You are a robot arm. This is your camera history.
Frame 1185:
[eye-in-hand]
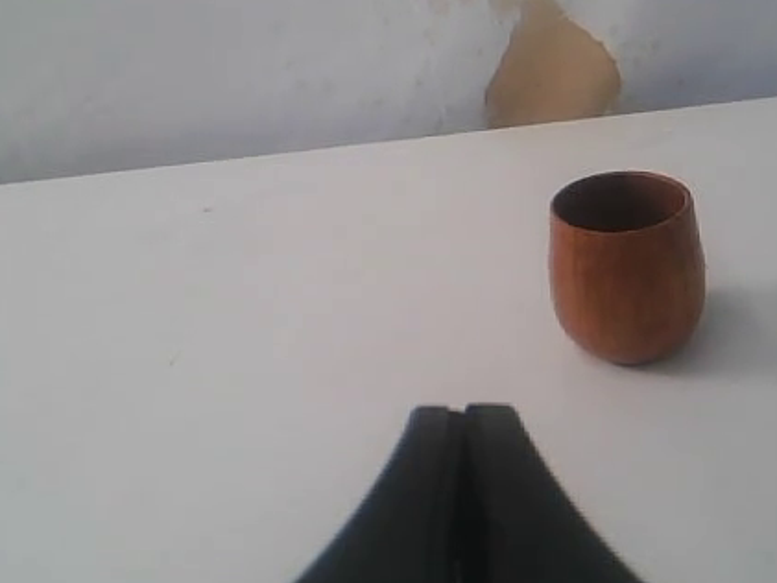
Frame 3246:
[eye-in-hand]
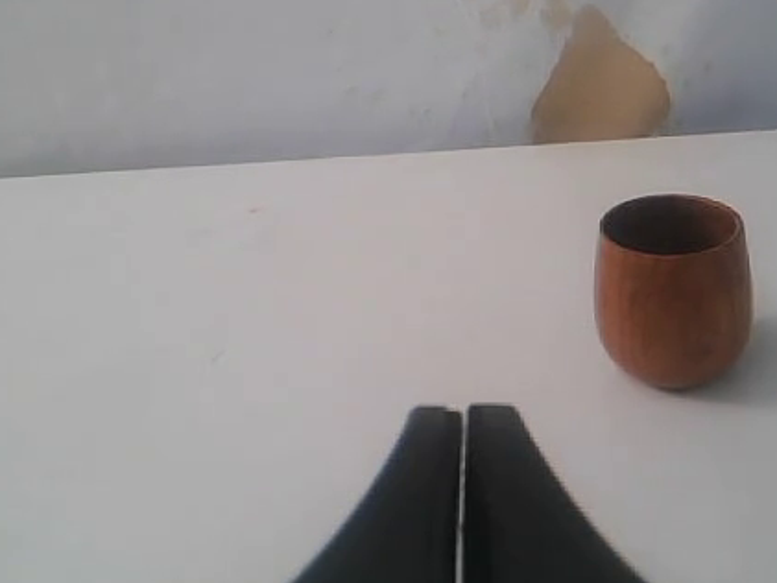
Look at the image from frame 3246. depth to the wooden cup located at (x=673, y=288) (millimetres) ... 400
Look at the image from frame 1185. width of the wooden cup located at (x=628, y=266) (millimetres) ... 71
